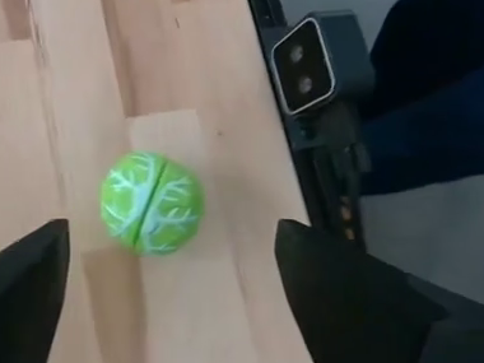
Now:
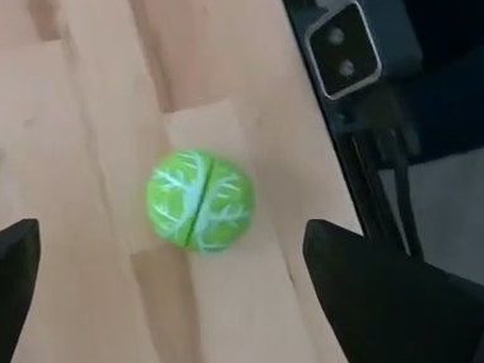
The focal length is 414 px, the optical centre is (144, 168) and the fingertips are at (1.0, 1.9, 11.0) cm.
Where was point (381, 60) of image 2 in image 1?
[335, 79]
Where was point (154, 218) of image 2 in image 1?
[105, 217]
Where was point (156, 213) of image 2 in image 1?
[106, 212]
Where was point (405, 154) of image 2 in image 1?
[357, 171]
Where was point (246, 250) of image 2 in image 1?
[195, 252]
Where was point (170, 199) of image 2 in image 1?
[119, 199]
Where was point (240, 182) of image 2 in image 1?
[189, 187]
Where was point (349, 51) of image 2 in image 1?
[308, 69]
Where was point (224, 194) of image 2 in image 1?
[172, 197]
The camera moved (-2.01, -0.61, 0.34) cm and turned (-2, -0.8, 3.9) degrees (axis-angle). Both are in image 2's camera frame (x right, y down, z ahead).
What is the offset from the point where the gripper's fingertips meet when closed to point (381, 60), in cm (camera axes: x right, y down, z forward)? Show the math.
In image 1: (335, 79)
Lens distortion: small
With the camera's turn undone = (335, 79) rotated by (2, 0.8, -3.9) degrees = (337, 50)
Parallax in x = 337 − 381 = -44 px
Pixels from centre = 337 − 144 = 193 px
Depth = (focal length × move right − pixels from centre × move ahead) / parallax = (414 × (-2.01) − 193 × 0.34) / (-44) = (-832.14 − 65.62) / (-44) = -897.76 / (-44) = 20.4 cm
Right of the camera = (x − centre x) × depth / focal length = (381 − 144) × 20.4 / 414 = 11.7 cm
Down from the camera = (y − centre y) × depth / focal length = (60 − 168) × 20.4 / 414 = -5.3 cm
From the fingertips = (right, down, depth) − fingertips = (11.7, -5.3, 20.4) − (1.0, 1.9, 11.0) = (10.7, -7.2, 9.4) cm
Between the fingers? no
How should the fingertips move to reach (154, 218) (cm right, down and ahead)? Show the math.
In image 1: (105, 217)
Lens distortion: small
With the camera's turn undone = (105, 217) rotated by (2, 0.8, -3.9) degrees = (114, 205)
Parallax in x = 114 − 154 = -40 px
Pixels from centre = 114 − 144 = -30 px
Depth = (focal length × move right − pixels from centre × move ahead) / parallax = (414 × (-2.01) − (-30) × 0.34) / (-40) = (-832.14 − (-10.2)) / (-40) = -821.94 / (-40) = 20.5 cm
Right of the camera = (x − centre x) × depth / focal length = (154 − 144) × 20.5 / 414 = 0.5 cm
Down from the camera = (y − centre y) × depth / focal length = (218 − 168) × 20.5 / 414 = 2.5 cm
From the fingertips = (right, down, depth) − fingertips = (0.5, 2.5, 20.5) − (1.0, 1.9, 11.0) = (-0.5, 0.6, 9.5) cm
Between the fingers? no
